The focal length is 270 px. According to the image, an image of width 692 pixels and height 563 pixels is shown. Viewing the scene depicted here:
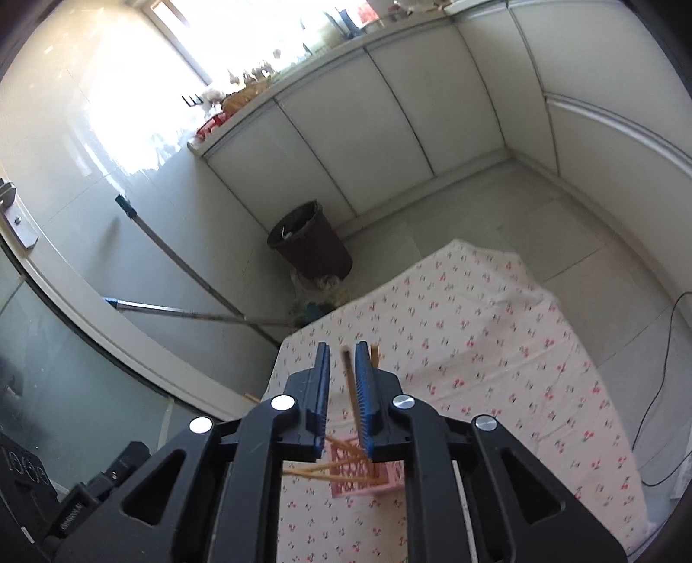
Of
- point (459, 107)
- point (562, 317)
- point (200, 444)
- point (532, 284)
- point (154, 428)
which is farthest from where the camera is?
point (459, 107)

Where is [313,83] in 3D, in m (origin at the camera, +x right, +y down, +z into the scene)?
(-0.103, -0.753, 0.777)

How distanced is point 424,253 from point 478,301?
0.566 metres

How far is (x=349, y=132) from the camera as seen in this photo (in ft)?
3.030

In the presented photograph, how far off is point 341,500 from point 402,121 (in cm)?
116.0

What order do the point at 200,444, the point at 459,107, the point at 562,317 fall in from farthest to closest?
the point at 459,107 → the point at 562,317 → the point at 200,444

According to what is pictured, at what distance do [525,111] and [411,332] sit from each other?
0.900 meters

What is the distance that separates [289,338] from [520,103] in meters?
1.091

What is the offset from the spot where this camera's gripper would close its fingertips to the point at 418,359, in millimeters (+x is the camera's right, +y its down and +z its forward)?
(120, 78, 268)

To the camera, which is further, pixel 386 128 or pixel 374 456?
pixel 386 128

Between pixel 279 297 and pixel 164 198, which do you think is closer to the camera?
pixel 164 198

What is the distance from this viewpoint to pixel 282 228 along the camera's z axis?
1.069 meters

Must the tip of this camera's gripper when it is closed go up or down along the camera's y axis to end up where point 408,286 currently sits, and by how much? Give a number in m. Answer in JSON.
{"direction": "up", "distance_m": 0.037}

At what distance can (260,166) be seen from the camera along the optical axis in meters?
0.995

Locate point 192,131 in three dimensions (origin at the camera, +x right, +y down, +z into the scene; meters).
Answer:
(-0.682, -0.711, 0.929)

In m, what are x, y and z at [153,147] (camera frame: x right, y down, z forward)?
(-0.676, -0.497, 0.683)

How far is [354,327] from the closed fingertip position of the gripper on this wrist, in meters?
0.393

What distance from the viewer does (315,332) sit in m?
0.577

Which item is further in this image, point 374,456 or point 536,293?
point 536,293

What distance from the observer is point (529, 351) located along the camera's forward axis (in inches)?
11.98

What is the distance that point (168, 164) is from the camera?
0.742 meters

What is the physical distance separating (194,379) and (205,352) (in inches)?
7.77

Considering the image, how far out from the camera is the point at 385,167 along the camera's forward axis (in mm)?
1034

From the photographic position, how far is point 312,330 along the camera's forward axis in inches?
22.99

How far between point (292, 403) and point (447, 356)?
1.147 feet

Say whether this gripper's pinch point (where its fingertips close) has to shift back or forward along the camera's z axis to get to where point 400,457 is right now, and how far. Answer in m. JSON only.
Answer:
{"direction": "back", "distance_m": 0.065}

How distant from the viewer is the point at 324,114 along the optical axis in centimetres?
86.9
